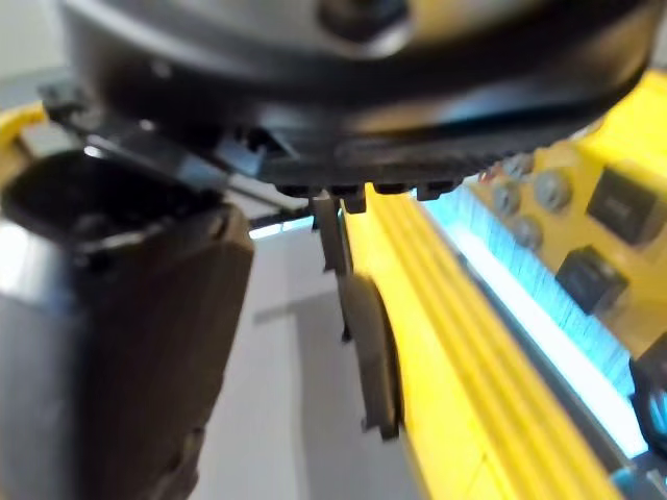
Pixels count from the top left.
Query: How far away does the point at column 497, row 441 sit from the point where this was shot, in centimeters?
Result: approximately 14.1 cm
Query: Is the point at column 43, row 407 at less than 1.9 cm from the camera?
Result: nope
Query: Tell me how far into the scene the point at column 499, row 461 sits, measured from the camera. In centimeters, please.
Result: approximately 13.8 cm
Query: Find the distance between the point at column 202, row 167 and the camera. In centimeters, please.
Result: approximately 6.1 cm
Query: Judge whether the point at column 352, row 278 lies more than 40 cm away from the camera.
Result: nope
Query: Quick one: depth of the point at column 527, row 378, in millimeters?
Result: approximately 157 mm
